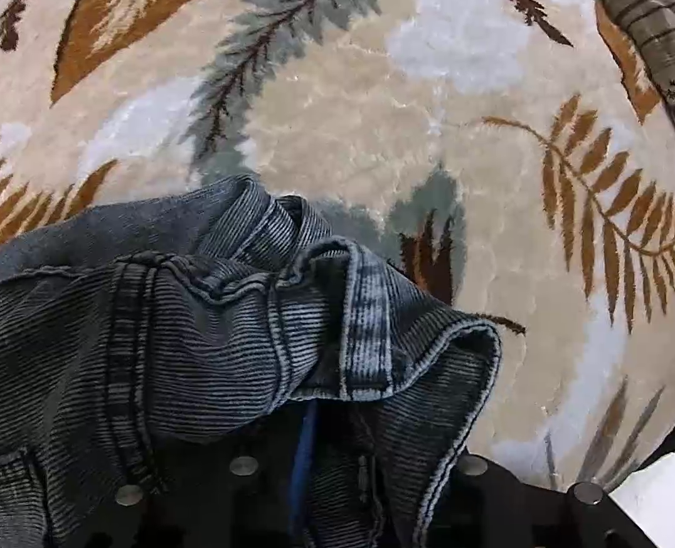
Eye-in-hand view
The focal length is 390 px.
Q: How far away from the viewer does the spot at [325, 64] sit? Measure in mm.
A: 177 millimeters
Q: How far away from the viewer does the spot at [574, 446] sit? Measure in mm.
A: 161 millimeters
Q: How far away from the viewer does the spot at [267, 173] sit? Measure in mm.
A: 165 millimeters
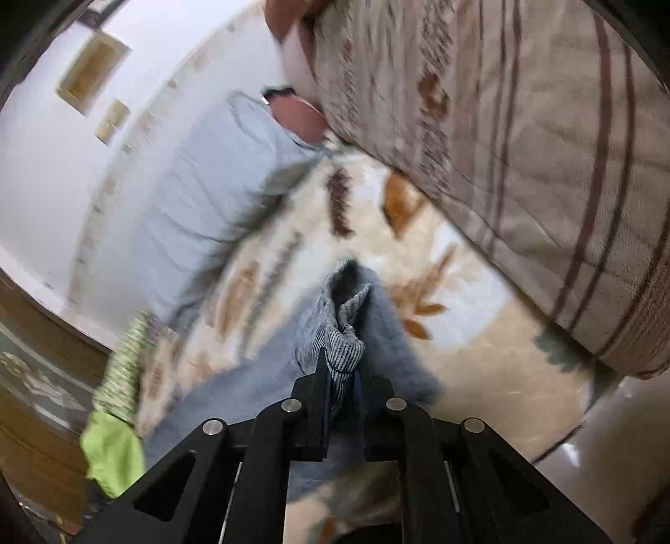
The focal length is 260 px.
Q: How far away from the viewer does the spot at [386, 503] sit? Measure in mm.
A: 144 millimeters
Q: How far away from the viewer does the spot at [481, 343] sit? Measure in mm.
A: 155 millimeters
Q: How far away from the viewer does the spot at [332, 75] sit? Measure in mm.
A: 381 millimeters
